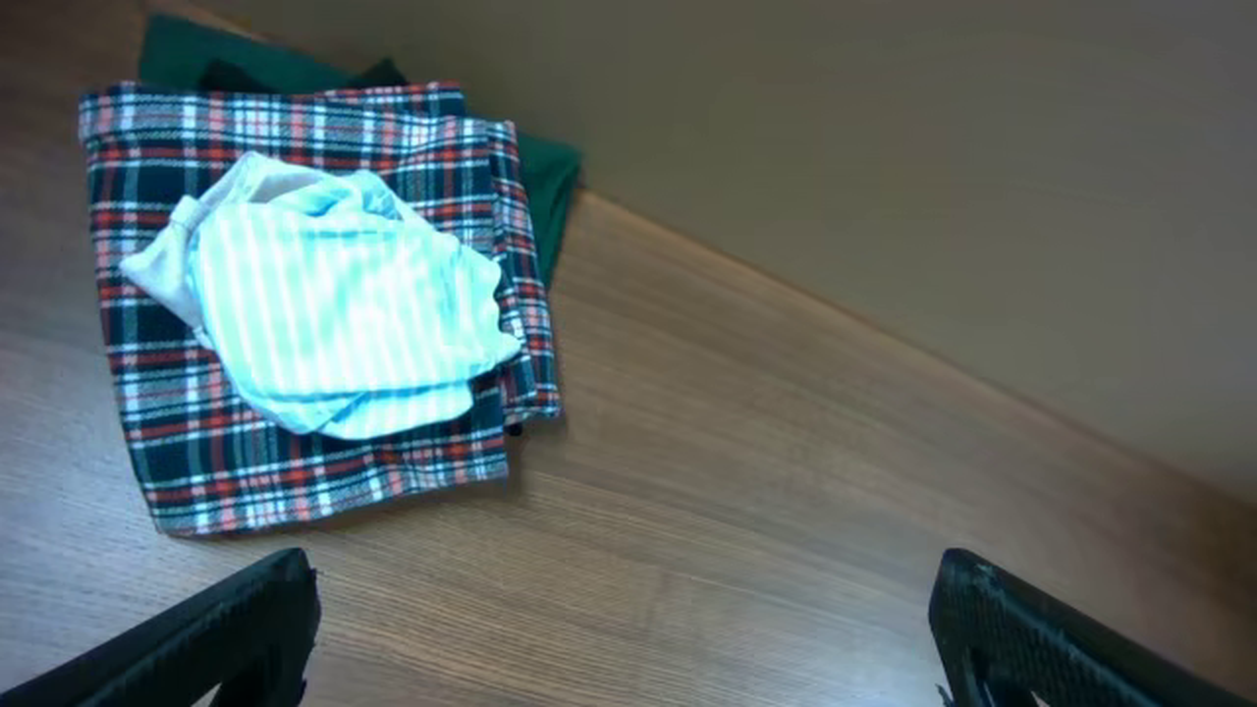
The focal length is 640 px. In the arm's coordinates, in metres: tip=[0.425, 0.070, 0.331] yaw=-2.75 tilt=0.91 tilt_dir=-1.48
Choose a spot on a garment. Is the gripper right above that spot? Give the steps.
Garment: pixel (334, 295)
Where the gripper would land: (427, 607)
Gap right in the picture ~ -0.073 m
Gap up in the picture ~ 0.140 m
Picture right, in the arm's axes = (cos(yaw), sin(yaw)) = (cos(-2.75), sin(-2.75)) = (-0.924, -0.382)
Picture up, in the arm's axes = (-sin(yaw), cos(yaw)) = (0.382, -0.924)
Move = gap right * picture right + gap up * picture up = -0.073 * (-0.924, -0.382) + 0.140 * (0.382, -0.924) = (0.121, -0.101) m
New position = tip + move = (0.425, 0.070) + (0.121, -0.101) = (0.546, -0.031) m
Distance to move = sqrt(0.121**2 + (-0.101)**2) = 0.158 m
Lined up (within 0.02 m)? 0.158 >= 0.02, so no
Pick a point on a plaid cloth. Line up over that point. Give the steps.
Plaid cloth: pixel (232, 474)
Where the gripper would land: (427, 607)
Gap right in the picture ~ -0.113 m
Gap up in the picture ~ 0.063 m
Picture right, in the arm's axes = (cos(yaw), sin(yaw)) = (cos(-2.75), sin(-2.75)) = (-0.924, -0.382)
Picture up, in the arm's axes = (-sin(yaw), cos(yaw)) = (0.382, -0.924)
Move = gap right * picture right + gap up * picture up = -0.113 * (-0.924, -0.382) + 0.063 * (0.382, -0.924) = (0.128, -0.015) m
New position = tip + move = (0.425, 0.070) + (0.128, -0.015) = (0.553, 0.055) m
Distance to move = sqrt(0.128**2 + (-0.015)**2) = 0.129 m
Already lined up (within 0.02 m)? 0.129 >= 0.02, so no
